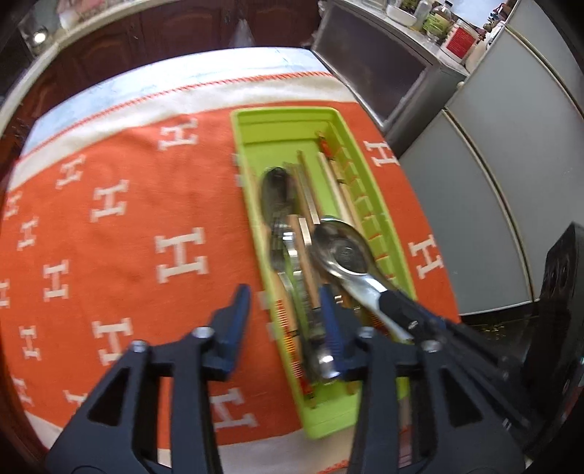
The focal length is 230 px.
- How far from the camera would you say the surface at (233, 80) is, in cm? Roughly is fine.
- 29 centimetres
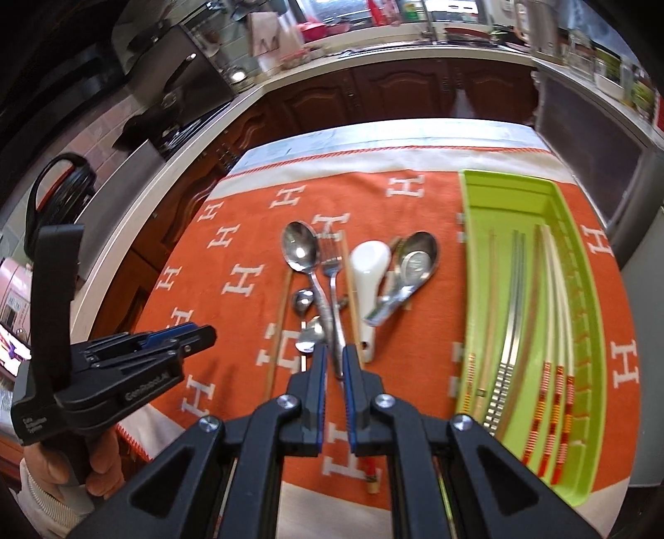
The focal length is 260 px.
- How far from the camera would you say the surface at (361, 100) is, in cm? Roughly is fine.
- 78 centimetres
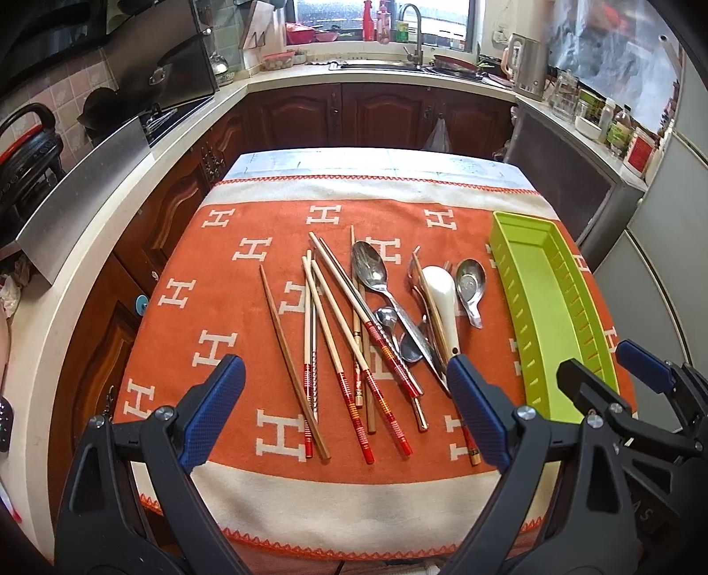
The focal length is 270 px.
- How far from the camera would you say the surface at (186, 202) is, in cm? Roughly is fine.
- 53 centimetres
